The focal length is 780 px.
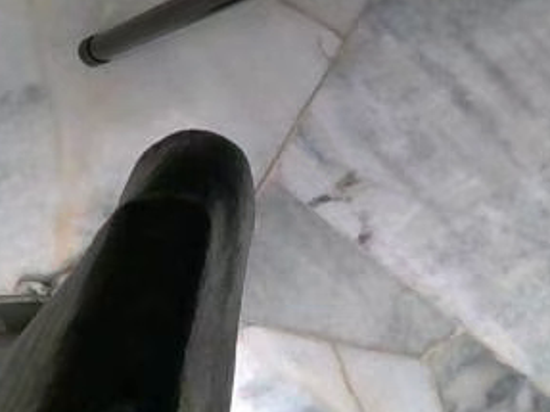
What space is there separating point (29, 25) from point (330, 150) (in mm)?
279

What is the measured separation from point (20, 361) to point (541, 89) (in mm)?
700

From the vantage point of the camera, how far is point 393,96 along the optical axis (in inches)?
27.04

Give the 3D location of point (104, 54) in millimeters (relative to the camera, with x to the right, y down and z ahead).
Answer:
(-137, -123, 618)

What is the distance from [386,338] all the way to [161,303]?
658mm

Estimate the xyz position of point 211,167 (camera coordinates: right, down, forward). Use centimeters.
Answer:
(-0.7, -0.5, 8.9)

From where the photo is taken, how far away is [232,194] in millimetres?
91

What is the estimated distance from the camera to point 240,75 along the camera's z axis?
0.670 metres

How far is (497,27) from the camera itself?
2.269 feet

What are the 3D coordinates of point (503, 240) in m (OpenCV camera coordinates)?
(0.209, 0.030, 0.707)

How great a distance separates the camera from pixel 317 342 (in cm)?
69.9

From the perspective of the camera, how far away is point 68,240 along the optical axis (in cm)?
66.2

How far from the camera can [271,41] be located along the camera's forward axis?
2.198 feet

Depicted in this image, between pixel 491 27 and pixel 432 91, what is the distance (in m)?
0.082

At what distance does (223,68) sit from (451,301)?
0.293 m

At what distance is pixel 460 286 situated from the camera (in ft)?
2.316

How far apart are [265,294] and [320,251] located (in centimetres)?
6.1

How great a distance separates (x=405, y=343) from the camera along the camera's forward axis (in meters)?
0.706
